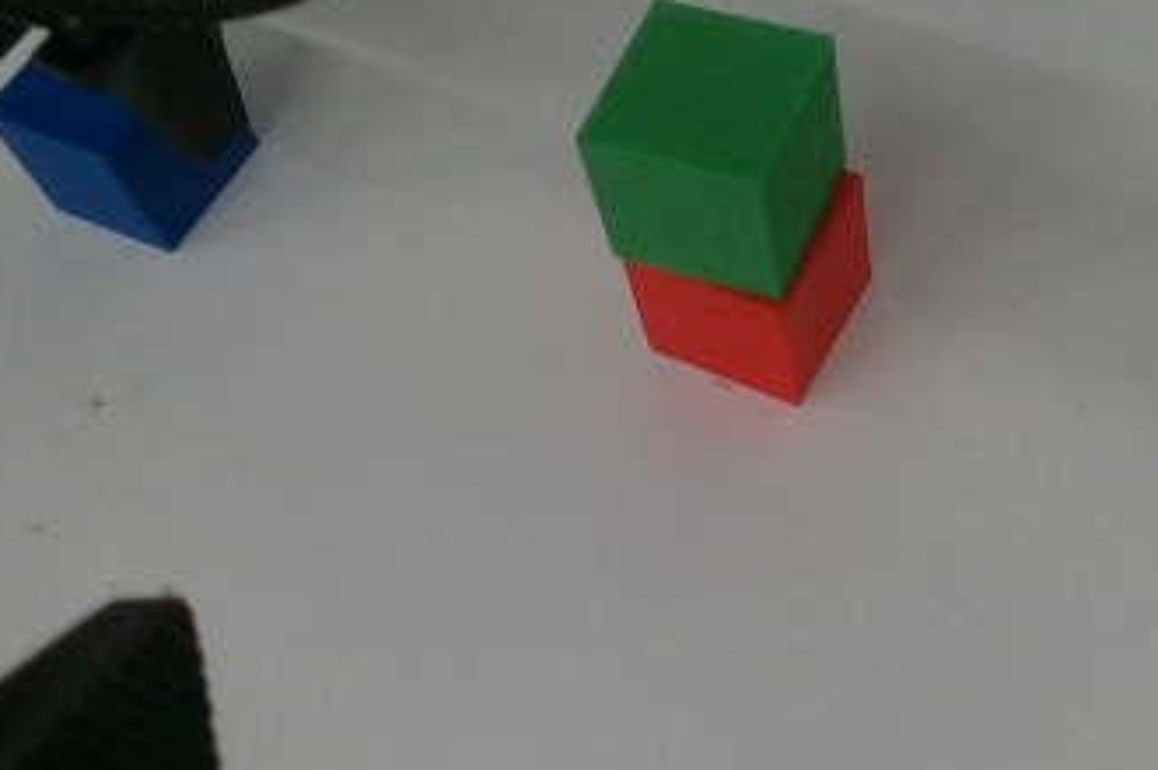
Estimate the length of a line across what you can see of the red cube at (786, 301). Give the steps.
Physical size ≈ 6.2 cm
Opposite edges: (664, 353), (867, 267)
Size in pixels = √((867 - 664)² + (353 - 267)²) = 220 px
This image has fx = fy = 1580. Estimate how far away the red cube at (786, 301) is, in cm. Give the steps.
Distance = focal length · physical size / size in pixels = 1580 · 6.2 / 220 = 44.5 cm
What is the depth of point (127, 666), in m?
0.102
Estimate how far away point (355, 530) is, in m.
0.435
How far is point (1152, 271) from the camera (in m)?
0.449
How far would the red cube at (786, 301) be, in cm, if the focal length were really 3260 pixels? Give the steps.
Distance = focal length · physical size / size in pixels = 3260 · 6.2 / 220 = 91.9 cm
